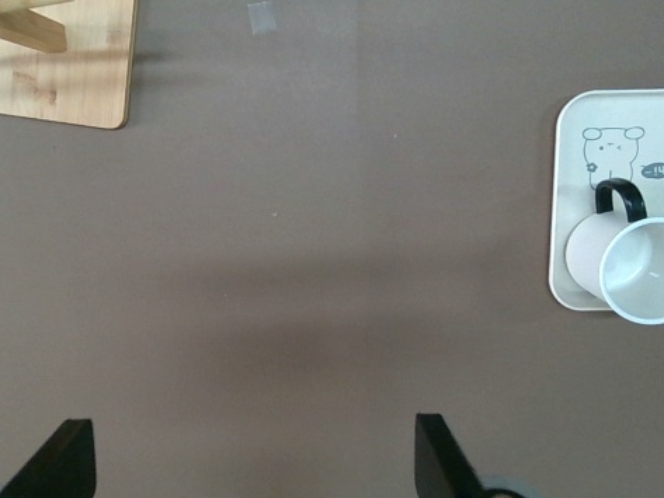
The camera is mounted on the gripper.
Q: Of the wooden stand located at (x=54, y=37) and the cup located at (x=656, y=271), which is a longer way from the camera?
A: The cup
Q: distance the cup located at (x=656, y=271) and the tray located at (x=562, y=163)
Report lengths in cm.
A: 14.7 cm
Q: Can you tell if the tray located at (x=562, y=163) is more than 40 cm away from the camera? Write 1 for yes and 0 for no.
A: 1
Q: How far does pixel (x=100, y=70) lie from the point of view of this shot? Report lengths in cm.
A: 51.1 cm
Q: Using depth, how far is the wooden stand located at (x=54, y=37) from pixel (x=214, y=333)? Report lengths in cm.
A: 33.4 cm
